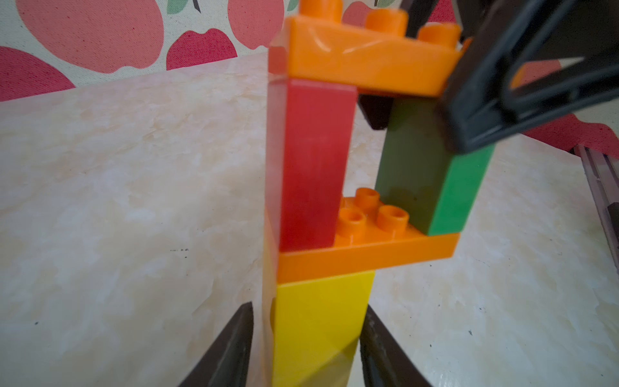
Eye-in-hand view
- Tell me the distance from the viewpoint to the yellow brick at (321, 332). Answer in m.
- Approx. 0.072 m.
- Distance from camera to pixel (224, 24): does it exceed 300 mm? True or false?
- True.
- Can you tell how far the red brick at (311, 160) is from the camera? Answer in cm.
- Approx. 5.0 cm.
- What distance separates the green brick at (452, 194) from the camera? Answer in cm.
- Approx. 6.0 cm.
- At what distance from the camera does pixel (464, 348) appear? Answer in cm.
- Approx. 16.8 cm.
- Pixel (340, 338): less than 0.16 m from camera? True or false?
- True.
